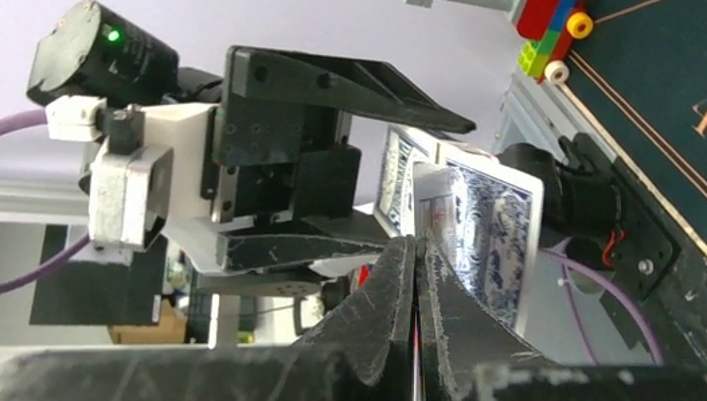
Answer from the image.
Q: Estimate the camera's range to the spot at pixel (x=313, y=93). Reply in plain English.
A: Around 29.2 centimeters.
Q: Can you tell how far the spot at pixel (x=676, y=194) is from the camera? Reply in plain English.
A: I'd estimate 49.5 centimeters.
Q: How far does the spot at pixel (x=676, y=194) sit from the spot at pixel (x=281, y=31)? Reply in plain English.
A: About 48.9 centimeters apart.
